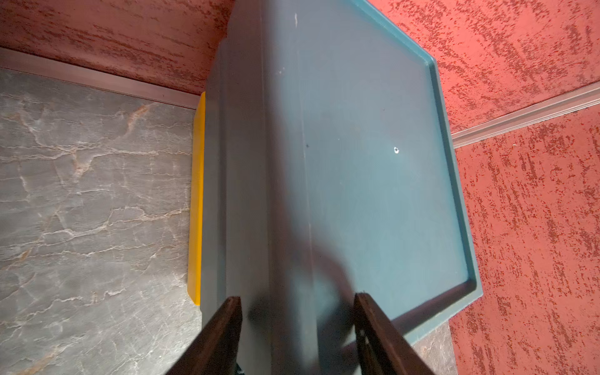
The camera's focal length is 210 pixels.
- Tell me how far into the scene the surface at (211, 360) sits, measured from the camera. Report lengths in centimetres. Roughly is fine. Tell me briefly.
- About 6 cm.
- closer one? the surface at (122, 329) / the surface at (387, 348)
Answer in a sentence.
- Pretty sure it's the surface at (387, 348).
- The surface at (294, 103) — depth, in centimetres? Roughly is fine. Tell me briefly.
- 9 cm.
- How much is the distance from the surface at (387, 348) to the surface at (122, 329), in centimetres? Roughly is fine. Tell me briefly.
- Looks like 27 cm.
